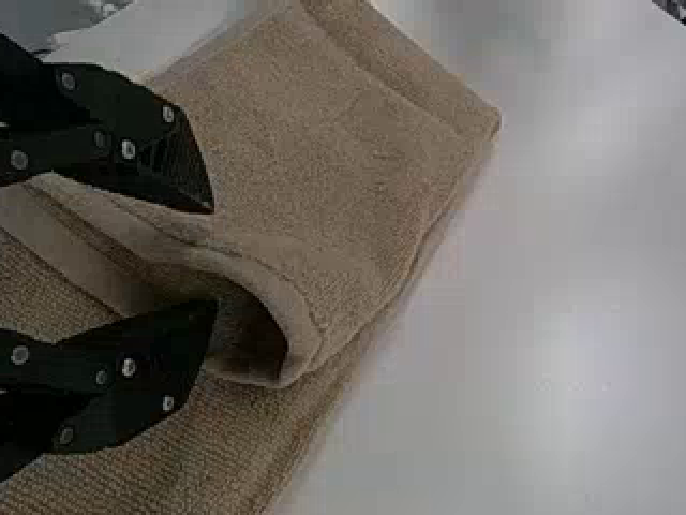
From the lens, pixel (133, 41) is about 27 centimeters away.
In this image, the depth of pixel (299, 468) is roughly 19 centimeters.
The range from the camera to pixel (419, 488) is 20 centimeters.
